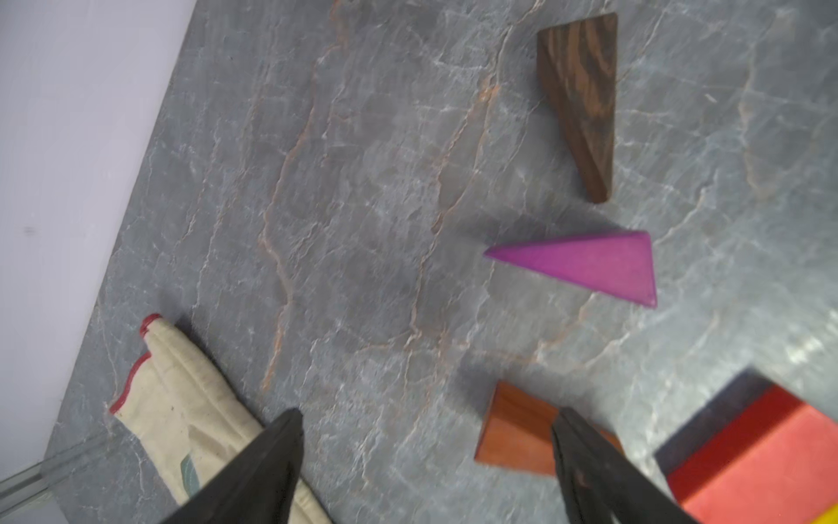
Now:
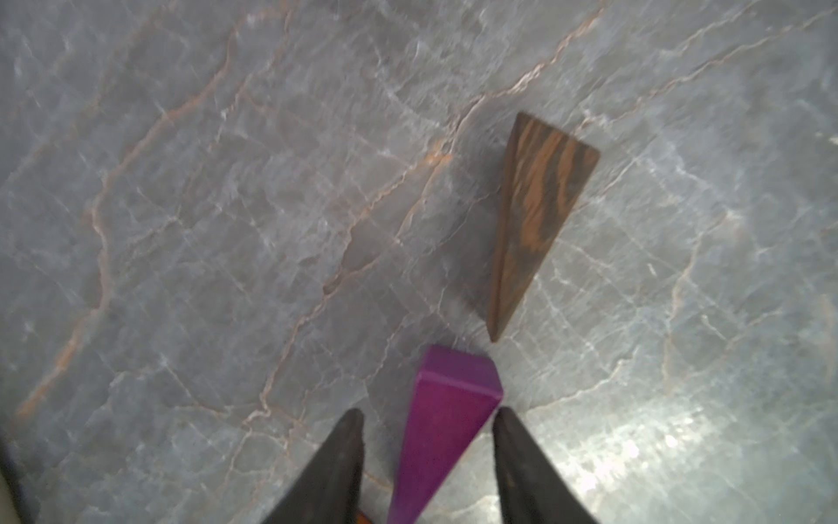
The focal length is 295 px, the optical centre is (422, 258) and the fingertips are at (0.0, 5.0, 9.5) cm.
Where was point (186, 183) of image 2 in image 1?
[315, 195]
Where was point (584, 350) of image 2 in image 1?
[664, 193]
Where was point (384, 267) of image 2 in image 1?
[472, 195]
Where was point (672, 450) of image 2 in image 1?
[781, 250]
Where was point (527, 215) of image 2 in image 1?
[584, 94]
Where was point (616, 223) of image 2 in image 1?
[662, 73]
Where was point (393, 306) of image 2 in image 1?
[488, 222]
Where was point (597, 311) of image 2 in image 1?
[667, 156]
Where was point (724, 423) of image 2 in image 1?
[831, 205]
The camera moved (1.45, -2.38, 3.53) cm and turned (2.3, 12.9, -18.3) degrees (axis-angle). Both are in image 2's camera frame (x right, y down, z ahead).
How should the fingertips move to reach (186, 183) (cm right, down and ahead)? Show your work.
Match in image 1: (315, 195)
Lens distortion: small
Without the rotation = (315, 195) rotated by (-2.3, -12.9, 18.3) degrees = (262, 157)
Parallax in x = 262 - 186 = 76 px
Pixels from centre = 262 - 422 = -160 px
Depth = (focal length * move right - pixels from centre * move ahead) / parallax = (295 * 1.45 - (-160) * 3.53) / 76 = (427.75 - (-564.8)) / 76 = 992.55 / 76 = 13.1 cm
Right of the camera ≈ -10.6 cm
Down from the camera ≈ -3.1 cm
Offset = (right, down, depth) - fingertips = (-10.6, -3.1, 13.1) - (0.0, 5.0, 9.5) = (-10.6, -8.1, 3.6) cm
Between the fingers? no
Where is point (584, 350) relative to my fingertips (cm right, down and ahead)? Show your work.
Match in image 1: (664, 193)
Lens distortion: small, but non-square pixels can throw off triangulation
Depth ≈ 10.9 cm
Right of the camera ≈ 6.0 cm
Down from the camera ≈ 3.2 cm
Offset = (right, down, depth) - fingertips = (6.0, 3.2, 10.9) - (0.0, 5.0, 9.5) = (6.0, -1.8, 1.4) cm
Between the fingers? no
